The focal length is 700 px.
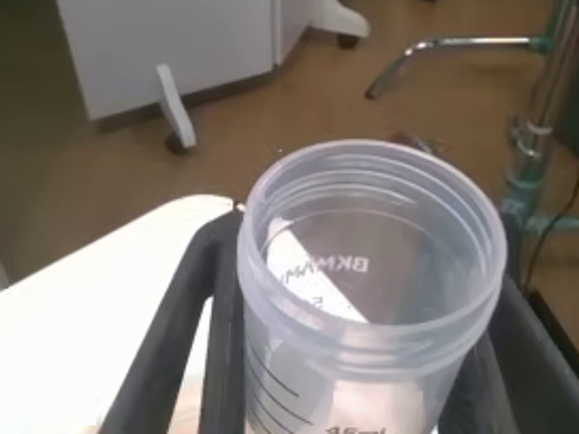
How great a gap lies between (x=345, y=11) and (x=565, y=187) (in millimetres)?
618

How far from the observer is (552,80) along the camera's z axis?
848 mm

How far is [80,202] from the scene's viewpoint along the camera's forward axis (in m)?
1.293

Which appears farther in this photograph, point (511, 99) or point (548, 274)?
point (511, 99)

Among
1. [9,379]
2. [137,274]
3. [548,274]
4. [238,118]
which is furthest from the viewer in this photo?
[238,118]

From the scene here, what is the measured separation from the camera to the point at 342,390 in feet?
0.310

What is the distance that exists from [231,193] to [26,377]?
106.5cm

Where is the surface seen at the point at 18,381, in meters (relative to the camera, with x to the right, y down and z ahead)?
(-0.098, 0.060, 0.245)

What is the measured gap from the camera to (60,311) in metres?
0.268

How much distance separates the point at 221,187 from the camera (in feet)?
4.317

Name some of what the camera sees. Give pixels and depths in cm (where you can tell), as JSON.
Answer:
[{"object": "clear graduated tube", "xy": [360, 370]}, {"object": "held tube", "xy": [342, 411], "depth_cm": 9.7}]

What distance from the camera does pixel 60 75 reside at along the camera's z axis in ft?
5.099

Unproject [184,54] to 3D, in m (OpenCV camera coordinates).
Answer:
(-0.203, -0.311, 1.362)

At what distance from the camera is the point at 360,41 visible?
1.623m

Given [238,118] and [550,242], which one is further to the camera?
[238,118]

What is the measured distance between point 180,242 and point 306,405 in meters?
0.202

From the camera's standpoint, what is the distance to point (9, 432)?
23.1cm

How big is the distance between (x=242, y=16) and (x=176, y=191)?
363mm
